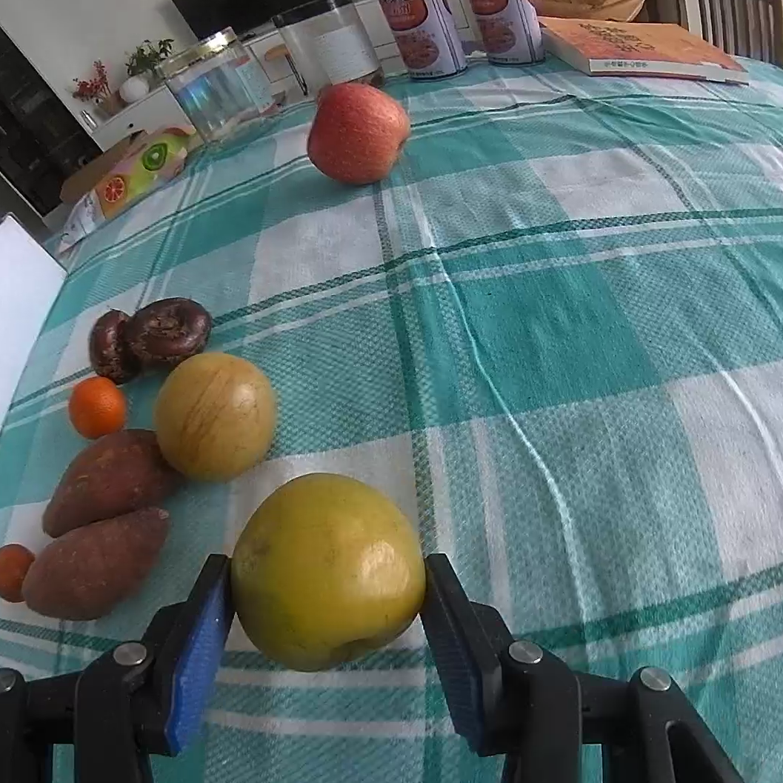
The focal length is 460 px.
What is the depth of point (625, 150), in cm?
19.2
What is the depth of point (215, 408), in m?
0.156
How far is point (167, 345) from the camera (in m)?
0.219
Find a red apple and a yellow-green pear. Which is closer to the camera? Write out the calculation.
Red apple: pixel (355, 134), depth ≈ 21.8 cm
Yellow-green pear: pixel (327, 581), depth ≈ 9.5 cm
Comparison: 9.5 < 21.8
Closer: yellow-green pear
